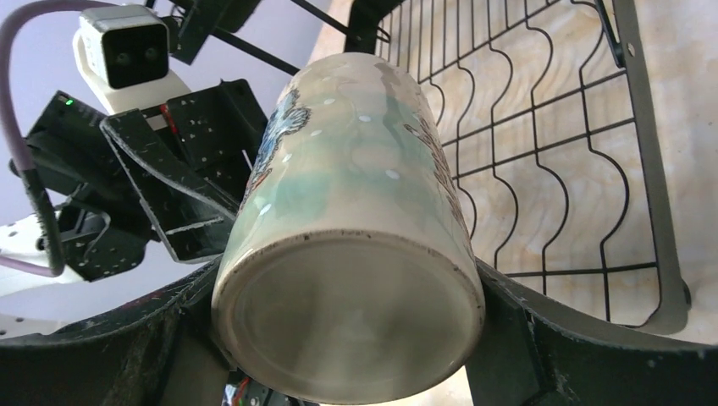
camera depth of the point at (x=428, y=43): 17.6 in
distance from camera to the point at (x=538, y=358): 3.0 in
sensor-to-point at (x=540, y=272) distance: 10.5 in
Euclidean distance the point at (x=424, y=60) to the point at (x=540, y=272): 11.5 in
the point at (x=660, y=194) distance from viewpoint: 8.6 in
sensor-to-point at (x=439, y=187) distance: 4.2 in
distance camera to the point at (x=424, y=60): 17.5 in
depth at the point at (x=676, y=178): 8.6 in
